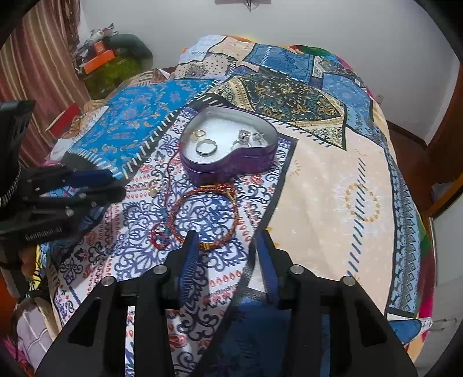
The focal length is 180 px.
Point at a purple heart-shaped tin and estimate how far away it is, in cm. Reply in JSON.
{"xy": [231, 162], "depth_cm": 15.8}
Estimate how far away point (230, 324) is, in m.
0.096
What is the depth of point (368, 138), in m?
0.232
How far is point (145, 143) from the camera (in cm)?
21.3
